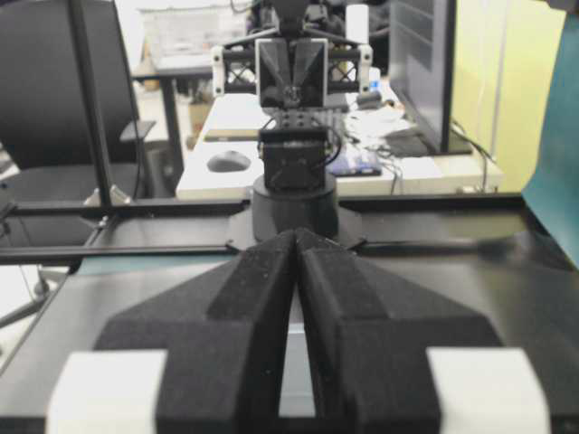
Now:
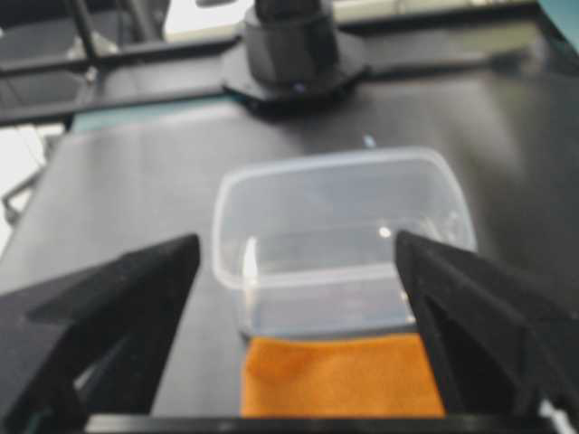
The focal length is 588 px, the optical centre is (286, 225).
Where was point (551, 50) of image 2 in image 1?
[535, 242]
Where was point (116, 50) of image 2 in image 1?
[130, 201]
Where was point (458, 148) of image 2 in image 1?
hidden
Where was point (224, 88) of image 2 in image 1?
[228, 247]
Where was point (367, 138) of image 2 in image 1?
hidden
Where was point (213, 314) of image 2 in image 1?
out of view
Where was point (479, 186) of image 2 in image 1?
hidden
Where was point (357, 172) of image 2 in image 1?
hidden
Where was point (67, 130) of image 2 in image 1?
[72, 272]
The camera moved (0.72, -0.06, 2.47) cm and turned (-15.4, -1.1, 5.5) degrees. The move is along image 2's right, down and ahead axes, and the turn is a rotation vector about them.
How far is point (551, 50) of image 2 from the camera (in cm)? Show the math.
Same point in image 1: (535, 242)
Lens distortion: small
With the camera's turn undone = (535, 242) rotated by (15.4, 1.1, -5.5) degrees = (550, 55)
Disparity in y = 55 - 50 = 5 px, too small to triangulate
Depth ≈ 71.2 cm
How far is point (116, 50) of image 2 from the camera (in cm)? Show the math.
Same point in image 1: (130, 201)
Lens distortion: small
With the camera's turn undone = (130, 201) rotated by (15.4, 1.1, -5.5) degrees = (126, 53)
Disparity in x = 126 - 116 = 10 px
Pixels from centre = 126 - 286 = -160 px
Depth = (focal length · move right - pixels from centre · move ahead) / disparity = (588 · 0.72 - (-160) · 2.47) / 10 = (423.36 - (-395.2)) / 10 = 818.56 / 10 = 81.9 cm
